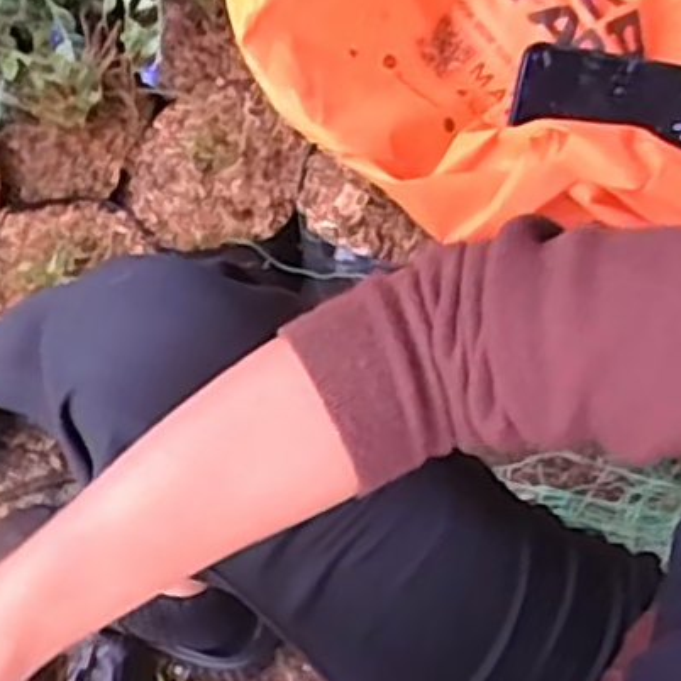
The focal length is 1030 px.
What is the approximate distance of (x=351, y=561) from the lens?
449 mm

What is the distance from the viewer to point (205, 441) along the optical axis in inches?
14.38

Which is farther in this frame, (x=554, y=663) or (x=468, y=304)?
(x=554, y=663)

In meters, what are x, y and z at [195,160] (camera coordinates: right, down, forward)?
(-0.111, -0.135, 0.795)

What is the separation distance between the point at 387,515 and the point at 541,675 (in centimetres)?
12.8

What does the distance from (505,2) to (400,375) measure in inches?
18.13

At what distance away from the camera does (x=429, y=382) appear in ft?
1.239

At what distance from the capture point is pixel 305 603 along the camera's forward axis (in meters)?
0.460

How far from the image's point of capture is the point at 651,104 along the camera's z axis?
74.4 centimetres

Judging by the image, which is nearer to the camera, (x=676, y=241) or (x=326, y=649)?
(x=676, y=241)

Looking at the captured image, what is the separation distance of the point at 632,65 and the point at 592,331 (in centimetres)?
46.2

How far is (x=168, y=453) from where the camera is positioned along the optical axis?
14.24 inches

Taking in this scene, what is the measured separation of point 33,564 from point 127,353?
0.329ft

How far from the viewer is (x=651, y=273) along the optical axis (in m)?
0.332

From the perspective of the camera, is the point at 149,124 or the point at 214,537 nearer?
the point at 214,537

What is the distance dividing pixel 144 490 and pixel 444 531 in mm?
157

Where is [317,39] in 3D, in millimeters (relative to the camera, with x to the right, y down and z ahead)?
(-17, -200, 720)

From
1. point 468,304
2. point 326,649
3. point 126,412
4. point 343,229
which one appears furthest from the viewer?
point 343,229

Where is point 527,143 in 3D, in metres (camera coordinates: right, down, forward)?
(0.116, -0.121, 0.666)

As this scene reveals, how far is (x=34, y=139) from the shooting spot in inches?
32.93

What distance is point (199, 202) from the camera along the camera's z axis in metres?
0.791

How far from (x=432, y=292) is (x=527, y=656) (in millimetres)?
211

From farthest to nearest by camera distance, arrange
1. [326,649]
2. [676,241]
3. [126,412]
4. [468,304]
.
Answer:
[326,649] → [126,412] → [468,304] → [676,241]
